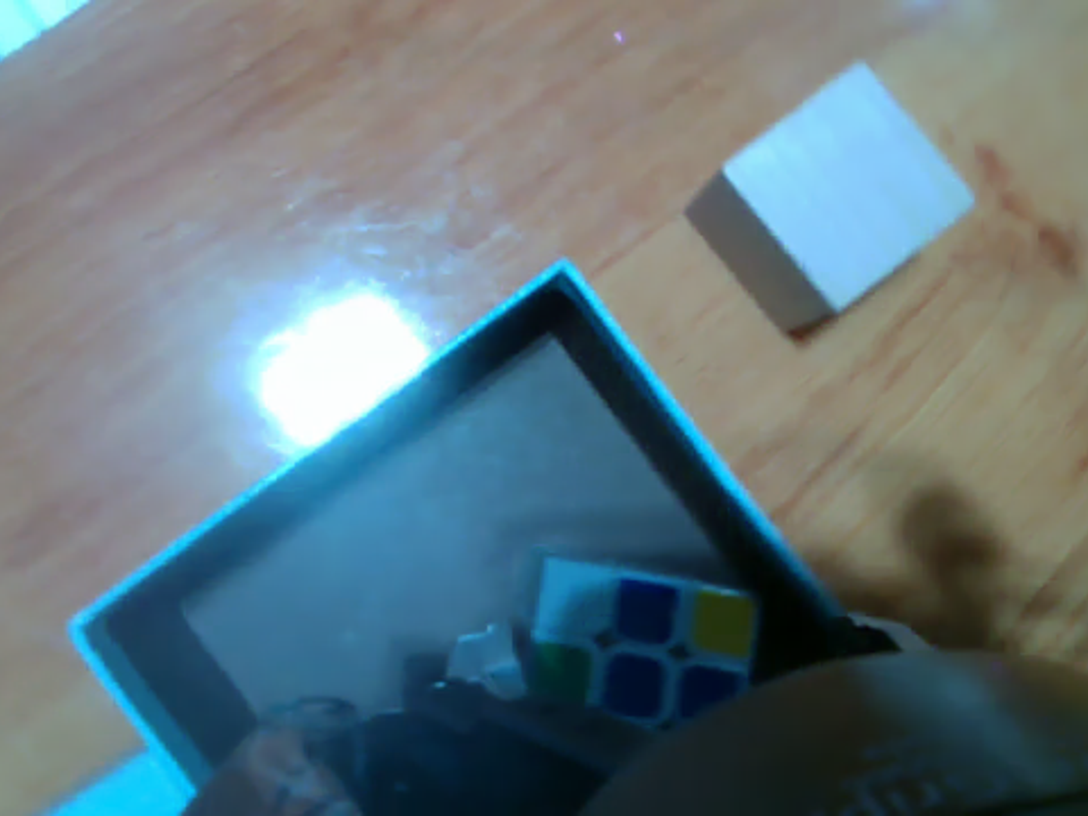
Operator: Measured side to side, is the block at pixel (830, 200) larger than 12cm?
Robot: No
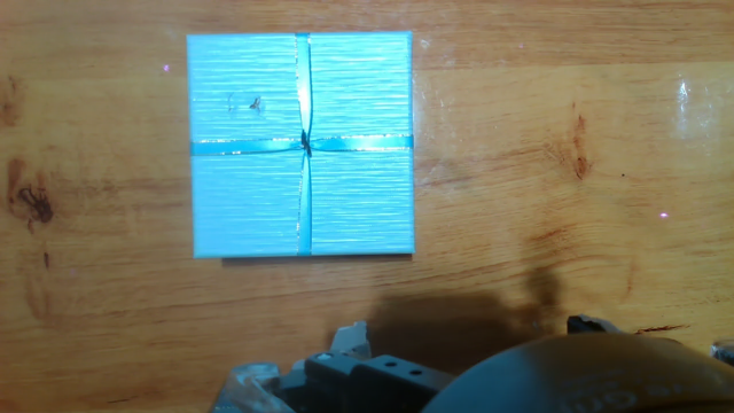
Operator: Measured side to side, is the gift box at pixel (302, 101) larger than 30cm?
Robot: No
